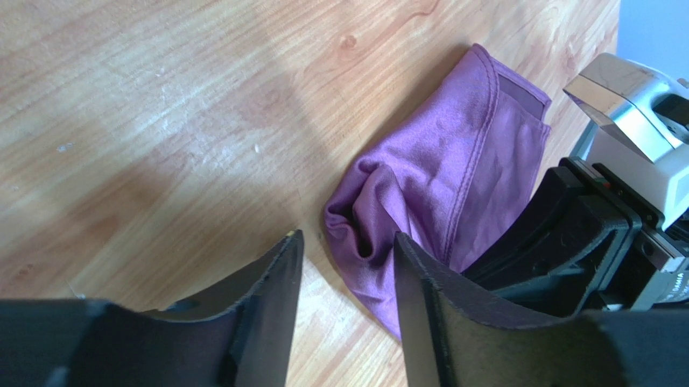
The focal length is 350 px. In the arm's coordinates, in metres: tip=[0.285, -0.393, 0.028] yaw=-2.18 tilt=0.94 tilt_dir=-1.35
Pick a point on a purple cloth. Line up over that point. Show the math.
Purple cloth: pixel (438, 186)
Where the gripper would land: (326, 232)
Gap right in the picture ≈ 0.076 m
Gap up in the picture ≈ 0.012 m
Picture right, in the arm's axes = (cos(yaw), sin(yaw)) = (cos(-2.18), sin(-2.18)) = (-0.572, -0.820)
Picture up, in the arm's axes = (-sin(yaw), cos(yaw)) = (0.820, -0.572)
Move = gap right × picture right + gap up × picture up = 0.076 × (-0.572, -0.820) + 0.012 × (0.820, -0.572) = (-0.034, -0.069) m
New position = tip + move = (0.285, -0.393) + (-0.034, -0.069) = (0.251, -0.462) m
Length of the move = √((-0.034)² + (-0.069)²) = 0.077 m
Lined up already (within 0.02 m)? 0.077 ≥ 0.02, so no
